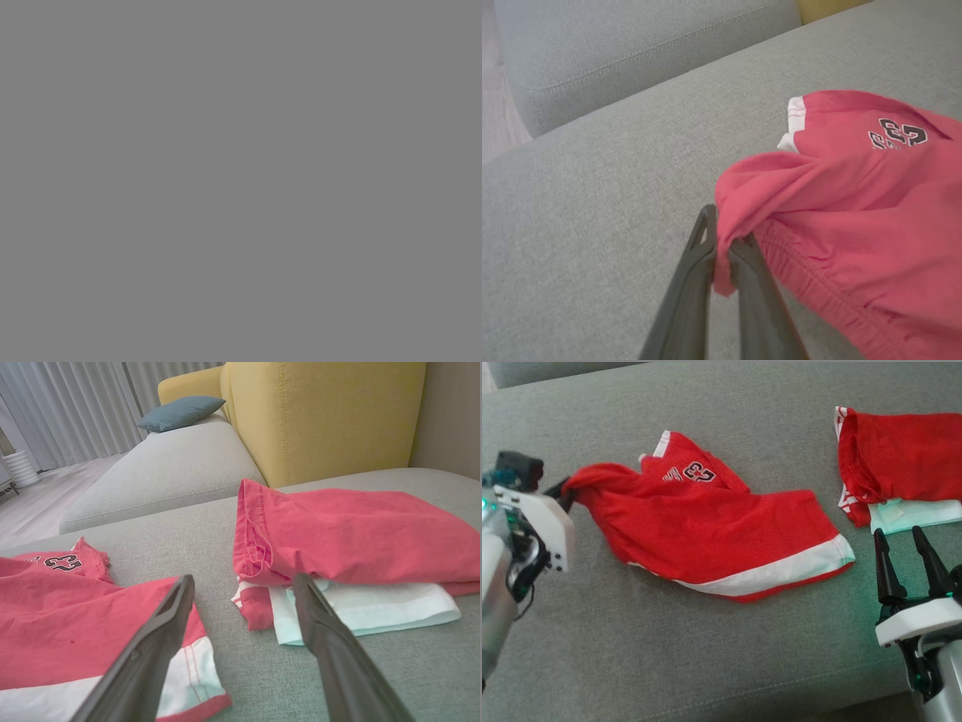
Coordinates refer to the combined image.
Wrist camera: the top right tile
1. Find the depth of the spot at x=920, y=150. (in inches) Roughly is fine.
roughly 5 in
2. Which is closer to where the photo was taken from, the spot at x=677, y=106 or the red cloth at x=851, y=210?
the red cloth at x=851, y=210
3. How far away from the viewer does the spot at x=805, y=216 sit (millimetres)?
roughly 115 mm
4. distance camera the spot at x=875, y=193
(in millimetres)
roughly 123 mm
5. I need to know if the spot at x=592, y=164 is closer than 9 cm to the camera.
no
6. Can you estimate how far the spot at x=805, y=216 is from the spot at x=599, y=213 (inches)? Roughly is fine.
roughly 6 in
